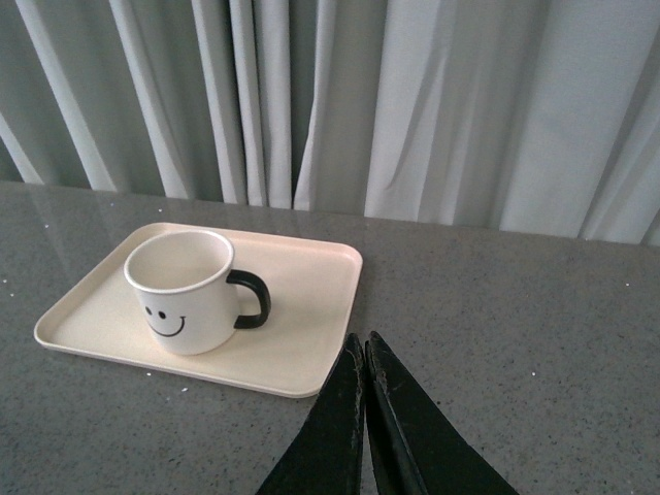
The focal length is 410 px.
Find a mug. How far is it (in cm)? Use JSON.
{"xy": [189, 289], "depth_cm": 33.3}
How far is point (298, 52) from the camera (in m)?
0.488
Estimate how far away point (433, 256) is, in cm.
52.4
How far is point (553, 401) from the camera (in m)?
0.349
